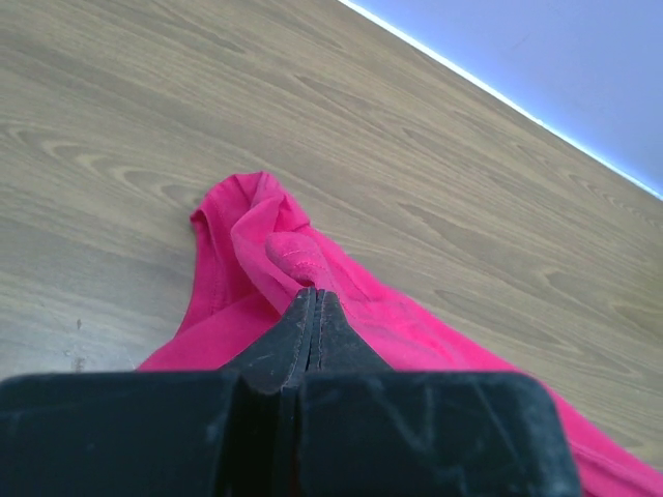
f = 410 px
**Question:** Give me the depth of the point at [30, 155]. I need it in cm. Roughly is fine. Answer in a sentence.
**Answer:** In this image, the depth of the point at [30, 155] is roughly 26 cm.

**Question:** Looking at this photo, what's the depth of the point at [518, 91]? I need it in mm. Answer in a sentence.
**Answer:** The point at [518, 91] is at a depth of 530 mm.

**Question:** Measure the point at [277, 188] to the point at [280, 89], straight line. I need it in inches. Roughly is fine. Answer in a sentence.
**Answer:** distance from the point at [277, 188] to the point at [280, 89] is roughly 5 in

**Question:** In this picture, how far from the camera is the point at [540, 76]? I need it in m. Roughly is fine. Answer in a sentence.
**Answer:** From where the picture was taken, the point at [540, 76] is about 0.51 m away.

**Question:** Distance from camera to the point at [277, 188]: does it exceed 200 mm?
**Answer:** Yes.

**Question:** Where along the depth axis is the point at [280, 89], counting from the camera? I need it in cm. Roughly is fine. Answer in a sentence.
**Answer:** The point at [280, 89] has a depth from the camera of 37 cm.

